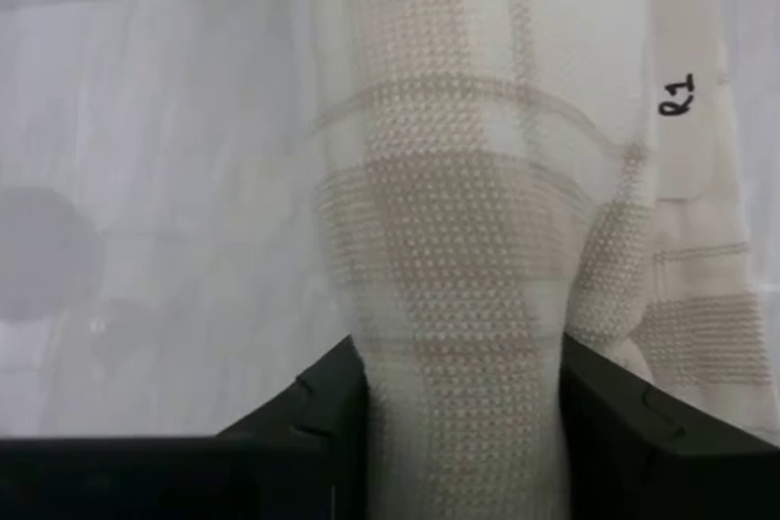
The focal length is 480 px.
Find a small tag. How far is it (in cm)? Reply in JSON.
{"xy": [688, 22], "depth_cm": 11.5}
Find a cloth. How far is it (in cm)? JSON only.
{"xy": [512, 236], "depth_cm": 7.8}
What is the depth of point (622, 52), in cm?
11.0
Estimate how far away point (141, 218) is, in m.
0.12
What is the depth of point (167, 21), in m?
0.12
